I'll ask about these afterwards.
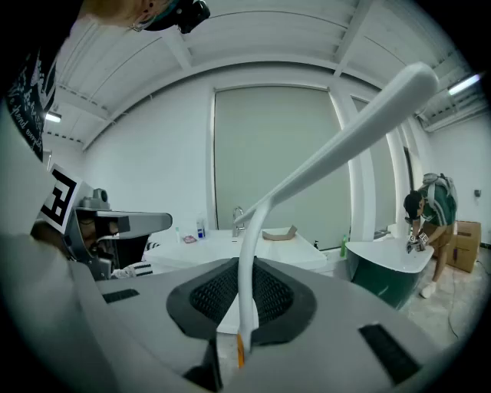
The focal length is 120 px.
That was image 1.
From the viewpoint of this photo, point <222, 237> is 952 mm away.
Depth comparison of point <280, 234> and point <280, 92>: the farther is point <280, 92>.
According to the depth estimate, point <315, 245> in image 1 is 1108 mm from the camera.
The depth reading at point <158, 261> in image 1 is 531 mm.
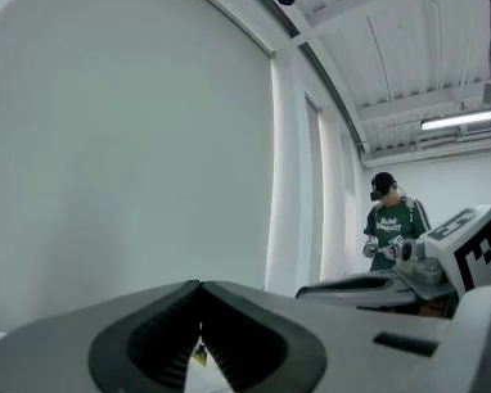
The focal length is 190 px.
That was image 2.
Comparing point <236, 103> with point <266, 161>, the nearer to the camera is point <236, 103>.
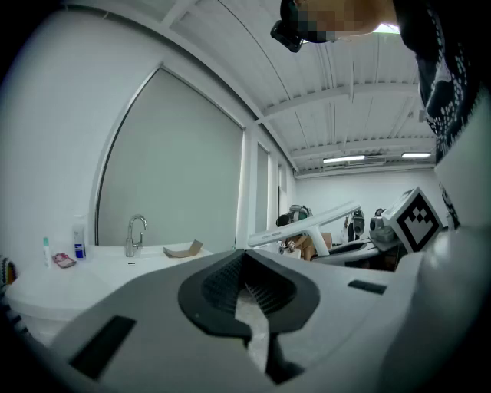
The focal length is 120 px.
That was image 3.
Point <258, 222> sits 2037 mm from the camera.
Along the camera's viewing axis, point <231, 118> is 1681 mm out.
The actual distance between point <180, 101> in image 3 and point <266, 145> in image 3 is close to 1748 mm.
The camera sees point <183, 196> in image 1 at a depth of 1041 mm.
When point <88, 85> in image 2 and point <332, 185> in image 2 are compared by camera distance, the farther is point <332, 185> in image 2.
